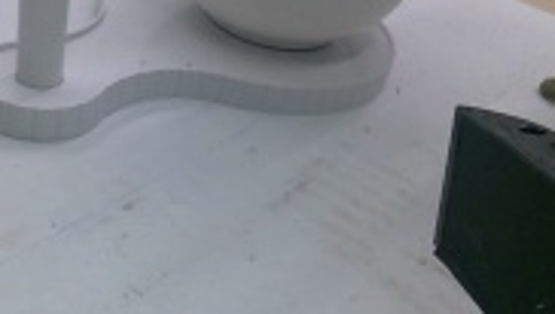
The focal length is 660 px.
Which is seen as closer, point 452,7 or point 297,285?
point 297,285

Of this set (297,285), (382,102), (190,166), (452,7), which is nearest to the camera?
(297,285)

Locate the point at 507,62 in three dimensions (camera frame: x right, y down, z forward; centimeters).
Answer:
(14.4, -6.1, 45.5)

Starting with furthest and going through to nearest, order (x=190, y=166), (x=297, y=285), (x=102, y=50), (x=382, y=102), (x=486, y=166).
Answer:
(x=382, y=102), (x=102, y=50), (x=190, y=166), (x=297, y=285), (x=486, y=166)

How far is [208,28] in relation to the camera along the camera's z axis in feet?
1.16

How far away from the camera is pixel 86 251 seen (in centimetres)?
22.0

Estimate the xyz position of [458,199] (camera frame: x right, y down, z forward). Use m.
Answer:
(0.027, 0.007, 0.110)

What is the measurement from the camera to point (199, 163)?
278 mm

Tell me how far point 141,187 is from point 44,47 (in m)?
0.07

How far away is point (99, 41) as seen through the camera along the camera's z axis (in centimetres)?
31.5

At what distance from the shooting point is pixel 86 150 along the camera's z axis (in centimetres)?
26.3

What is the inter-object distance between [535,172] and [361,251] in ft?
0.57

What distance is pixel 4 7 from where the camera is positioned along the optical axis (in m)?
0.34

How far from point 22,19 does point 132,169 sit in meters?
0.07

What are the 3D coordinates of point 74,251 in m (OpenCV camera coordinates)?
(-0.069, 0.032, 0.218)

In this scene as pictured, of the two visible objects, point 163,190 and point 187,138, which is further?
point 187,138

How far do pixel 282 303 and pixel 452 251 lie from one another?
122 mm

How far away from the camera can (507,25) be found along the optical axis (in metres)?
0.51

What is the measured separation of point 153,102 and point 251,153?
0.174 feet

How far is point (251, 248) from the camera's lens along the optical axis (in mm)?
245

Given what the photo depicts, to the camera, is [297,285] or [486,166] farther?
[297,285]

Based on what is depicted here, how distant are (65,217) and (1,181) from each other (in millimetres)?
30

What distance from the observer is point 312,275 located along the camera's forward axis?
0.24 meters
